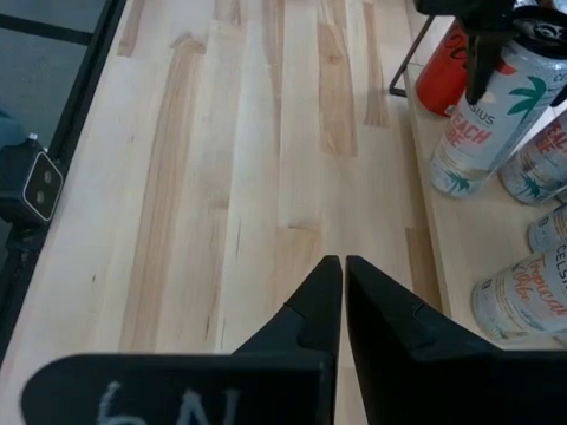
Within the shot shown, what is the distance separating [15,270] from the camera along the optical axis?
0.998 ft

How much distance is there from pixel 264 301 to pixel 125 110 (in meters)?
0.233

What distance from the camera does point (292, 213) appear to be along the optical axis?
37.2 centimetres

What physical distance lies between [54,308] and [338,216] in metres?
0.248

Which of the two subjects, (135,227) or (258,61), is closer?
(135,227)

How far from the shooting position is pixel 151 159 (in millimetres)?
370

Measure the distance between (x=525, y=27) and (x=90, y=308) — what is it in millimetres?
360

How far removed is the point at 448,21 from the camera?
0.578m

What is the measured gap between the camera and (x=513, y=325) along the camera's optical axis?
269 mm

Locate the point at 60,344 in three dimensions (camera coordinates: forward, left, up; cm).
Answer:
(28.7, 15.9, -9.5)

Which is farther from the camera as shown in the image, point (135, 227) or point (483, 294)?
point (135, 227)

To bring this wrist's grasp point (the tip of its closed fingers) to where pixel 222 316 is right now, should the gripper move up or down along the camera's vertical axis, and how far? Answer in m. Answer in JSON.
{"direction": "down", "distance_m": 0.067}

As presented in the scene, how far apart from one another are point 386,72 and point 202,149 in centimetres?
26.9

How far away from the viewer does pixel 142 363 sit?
0.037m

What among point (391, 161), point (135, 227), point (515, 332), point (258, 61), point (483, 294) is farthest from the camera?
point (258, 61)

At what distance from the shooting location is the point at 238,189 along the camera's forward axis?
373 mm

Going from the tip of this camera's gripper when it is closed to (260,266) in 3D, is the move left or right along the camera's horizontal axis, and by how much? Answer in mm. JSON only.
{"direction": "left", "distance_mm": 39}

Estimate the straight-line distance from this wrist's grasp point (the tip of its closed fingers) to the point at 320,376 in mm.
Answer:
74

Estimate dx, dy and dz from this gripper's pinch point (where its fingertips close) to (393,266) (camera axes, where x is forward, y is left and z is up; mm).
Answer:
(257, -88, -34)

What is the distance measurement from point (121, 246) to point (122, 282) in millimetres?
31

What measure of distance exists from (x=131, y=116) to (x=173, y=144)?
0.051 meters

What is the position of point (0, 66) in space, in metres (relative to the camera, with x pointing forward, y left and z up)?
(1.401, 0.980, 0.508)

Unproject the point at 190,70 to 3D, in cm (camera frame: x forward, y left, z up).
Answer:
(43.1, 10.1, 15.7)

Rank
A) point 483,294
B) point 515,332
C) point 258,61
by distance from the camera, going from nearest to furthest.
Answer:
point 515,332 < point 483,294 < point 258,61

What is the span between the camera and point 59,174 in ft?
1.072

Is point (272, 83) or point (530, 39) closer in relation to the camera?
point (530, 39)

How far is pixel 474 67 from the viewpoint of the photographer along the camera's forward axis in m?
0.249
